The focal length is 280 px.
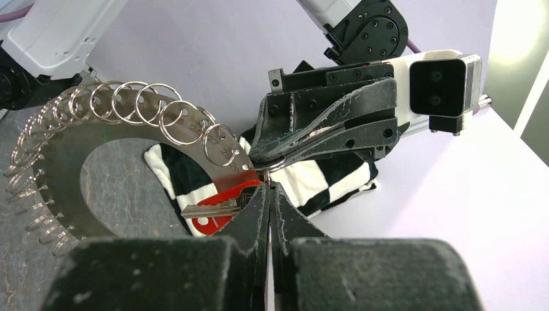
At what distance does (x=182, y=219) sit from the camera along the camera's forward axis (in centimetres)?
71.8

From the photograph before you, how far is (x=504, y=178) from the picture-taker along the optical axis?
2.536 ft

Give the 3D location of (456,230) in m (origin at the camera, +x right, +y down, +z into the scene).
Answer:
(0.495, 0.200, 0.751)

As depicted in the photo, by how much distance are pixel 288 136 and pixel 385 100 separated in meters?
0.082

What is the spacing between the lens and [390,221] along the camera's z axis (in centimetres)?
83.1

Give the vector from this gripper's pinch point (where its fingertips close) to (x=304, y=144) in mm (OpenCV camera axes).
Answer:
(22, -24, 31)

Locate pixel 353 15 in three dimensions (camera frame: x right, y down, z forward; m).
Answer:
(0.074, -0.130, 0.258)

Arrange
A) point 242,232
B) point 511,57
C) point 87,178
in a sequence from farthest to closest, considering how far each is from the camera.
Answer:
point 511,57 > point 87,178 > point 242,232

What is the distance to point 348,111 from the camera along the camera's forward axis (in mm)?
198

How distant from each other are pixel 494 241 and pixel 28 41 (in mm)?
984

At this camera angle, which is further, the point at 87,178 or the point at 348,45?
the point at 87,178

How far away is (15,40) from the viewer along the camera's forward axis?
11.85 inches

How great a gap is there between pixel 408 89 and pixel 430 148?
2.558 feet

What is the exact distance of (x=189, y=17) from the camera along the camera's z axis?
0.624m

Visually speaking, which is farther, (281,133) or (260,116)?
(260,116)

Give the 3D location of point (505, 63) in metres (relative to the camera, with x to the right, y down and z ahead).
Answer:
(1.439, -0.576, 1.714)

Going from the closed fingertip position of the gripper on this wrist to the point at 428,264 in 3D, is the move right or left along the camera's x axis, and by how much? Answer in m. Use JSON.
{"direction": "right", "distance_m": 0.019}

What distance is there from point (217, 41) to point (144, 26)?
0.163m

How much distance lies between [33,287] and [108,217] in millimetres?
159

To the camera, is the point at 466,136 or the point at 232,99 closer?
the point at 232,99

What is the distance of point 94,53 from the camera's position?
0.644 meters

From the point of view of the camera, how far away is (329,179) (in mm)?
787

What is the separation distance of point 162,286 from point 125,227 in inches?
23.59

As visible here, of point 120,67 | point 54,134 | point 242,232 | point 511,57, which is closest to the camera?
point 242,232

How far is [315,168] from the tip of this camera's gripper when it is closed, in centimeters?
62.3

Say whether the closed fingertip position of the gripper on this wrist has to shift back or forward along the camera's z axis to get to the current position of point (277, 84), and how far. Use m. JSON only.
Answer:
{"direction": "forward", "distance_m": 0.080}

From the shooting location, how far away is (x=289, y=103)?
0.705 feet
